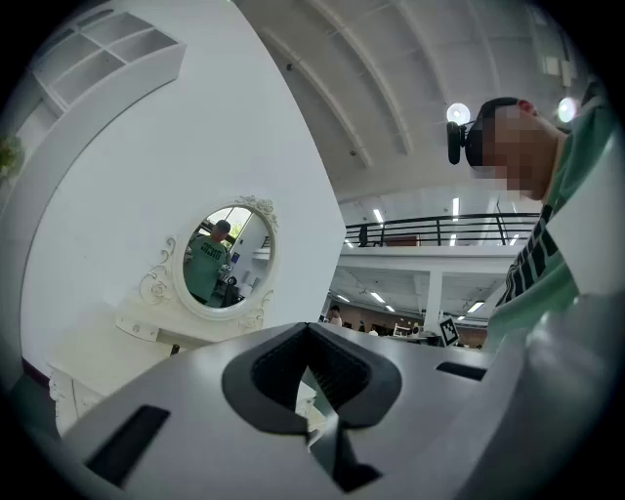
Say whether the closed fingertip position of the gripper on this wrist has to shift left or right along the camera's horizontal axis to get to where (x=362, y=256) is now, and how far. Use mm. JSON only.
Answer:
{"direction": "right", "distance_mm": 1223}

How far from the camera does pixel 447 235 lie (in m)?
2.643

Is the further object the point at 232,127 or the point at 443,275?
the point at 443,275

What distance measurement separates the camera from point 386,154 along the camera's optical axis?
3893 mm

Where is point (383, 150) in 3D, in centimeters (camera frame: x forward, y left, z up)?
(385.8, -225.7, 313.5)

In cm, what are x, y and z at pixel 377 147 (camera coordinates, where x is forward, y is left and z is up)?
(387.4, -207.5, 323.2)

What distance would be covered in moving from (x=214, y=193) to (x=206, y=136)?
337 mm

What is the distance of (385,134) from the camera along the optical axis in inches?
136.94

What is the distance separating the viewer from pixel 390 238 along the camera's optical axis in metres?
3.371

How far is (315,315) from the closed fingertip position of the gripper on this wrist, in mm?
1220

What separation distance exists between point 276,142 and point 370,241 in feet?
10.920

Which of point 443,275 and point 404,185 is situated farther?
point 404,185

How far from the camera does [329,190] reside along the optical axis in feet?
4.452

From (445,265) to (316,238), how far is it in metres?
2.665

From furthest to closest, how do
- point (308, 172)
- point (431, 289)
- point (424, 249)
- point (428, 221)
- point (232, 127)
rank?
point (428, 221)
point (424, 249)
point (431, 289)
point (308, 172)
point (232, 127)

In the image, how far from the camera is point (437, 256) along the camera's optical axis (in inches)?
91.33

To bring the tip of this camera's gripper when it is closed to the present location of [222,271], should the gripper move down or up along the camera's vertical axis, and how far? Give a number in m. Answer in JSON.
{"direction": "down", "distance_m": 0.062}

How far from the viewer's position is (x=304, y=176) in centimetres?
107.8

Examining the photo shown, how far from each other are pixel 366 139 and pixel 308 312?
5.097 meters

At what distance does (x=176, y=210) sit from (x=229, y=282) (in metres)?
0.446

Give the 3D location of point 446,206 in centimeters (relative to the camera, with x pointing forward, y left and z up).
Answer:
(376.7, -447.9, 145.2)

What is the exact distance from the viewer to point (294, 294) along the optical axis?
3.286 ft

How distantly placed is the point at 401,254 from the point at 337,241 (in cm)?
210.2

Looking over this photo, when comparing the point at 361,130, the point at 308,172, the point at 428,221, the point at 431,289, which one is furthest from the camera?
the point at 361,130

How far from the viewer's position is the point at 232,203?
2.225ft

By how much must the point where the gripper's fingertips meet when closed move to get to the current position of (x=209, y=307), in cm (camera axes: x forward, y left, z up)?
(50.8, 51.2, -22.8)

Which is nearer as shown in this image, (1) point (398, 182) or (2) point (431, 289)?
(2) point (431, 289)
